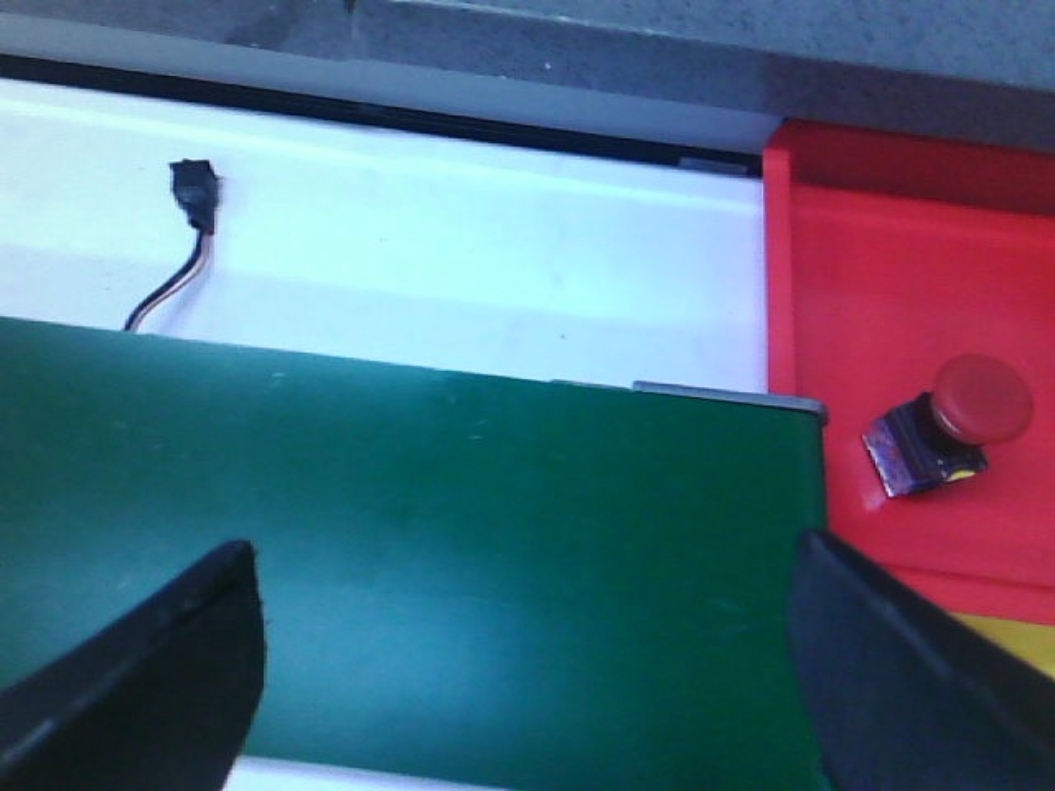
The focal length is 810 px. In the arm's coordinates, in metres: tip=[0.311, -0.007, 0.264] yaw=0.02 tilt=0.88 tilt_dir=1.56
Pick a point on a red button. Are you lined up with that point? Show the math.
Red button: at (983, 402)
Going straight down, the gripper lands at: (525, 737)
Gap right in the image ≈ 0.181 m
Gap up in the image ≈ 0.117 m
Image right, in the arm's axes = (cos(yaw), sin(yaw)) = (cos(0.02), sin(0.02)) = (1.000, 0.020)
Image up, in the arm's axes = (-sin(yaw), cos(yaw)) = (-0.020, 1.000)
Move = gap right · image right + gap up · image up = 0.181 · (1.000, 0.020) + 0.117 · (-0.020, 1.000) = (0.179, 0.121) m
New position = tip + move = (0.311, -0.007) + (0.179, 0.121) = (0.490, 0.114) m
Length of the move = √(0.179² + 0.121²) = 0.216 m
Lined up (within 0.02 m)? 0.216 ≥ 0.02, so no
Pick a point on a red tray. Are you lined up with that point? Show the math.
Red tray: at (910, 246)
Going straight down, the gripper lands at: (525, 737)
Gap right in the image ≈ 0.214 m
Gap up in the image ≈ 0.249 m
Image right, in the arm's axes = (cos(yaw), sin(yaw)) = (cos(0.02), sin(0.02)) = (1.000, 0.020)
Image up, in the arm's axes = (-sin(yaw), cos(yaw)) = (-0.020, 1.000)
Move = gap right · image right + gap up · image up = 0.214 · (1.000, 0.020) + 0.249 · (-0.020, 1.000) = (0.209, 0.253) m
New position = tip + move = (0.311, -0.007) + (0.209, 0.253) = (0.520, 0.246) m
Length of the move = √(0.209² + 0.253²) = 0.328 m
Lined up (within 0.02 m)? 0.328 ≥ 0.02, so no
